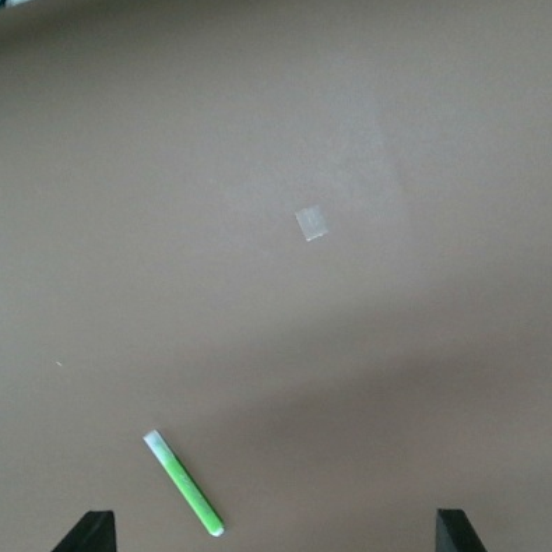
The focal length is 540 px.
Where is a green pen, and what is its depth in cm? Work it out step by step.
Position in the image: (183, 481)
Endpoints: (148, 433), (221, 534)
Size in the image = √((221 - 148)² + (534 - 433)²) = 125 px
True size ≈ 13.4 cm
Depth = focal length × true size / size in the image = 540 × 13.4 / 125 = 57.9 cm
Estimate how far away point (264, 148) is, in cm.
52.1
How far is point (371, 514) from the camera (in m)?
0.574
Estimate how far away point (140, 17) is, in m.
0.508
